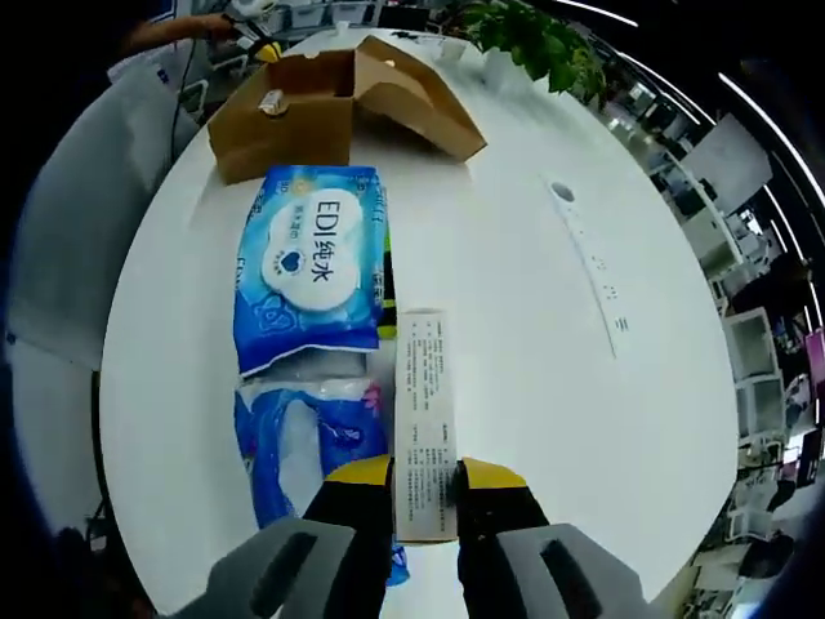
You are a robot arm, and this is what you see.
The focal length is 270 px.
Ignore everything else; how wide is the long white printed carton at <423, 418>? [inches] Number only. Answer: 1.1
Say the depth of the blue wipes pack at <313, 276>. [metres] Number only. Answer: 0.171
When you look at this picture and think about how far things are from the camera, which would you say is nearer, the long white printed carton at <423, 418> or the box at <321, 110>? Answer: long white printed carton
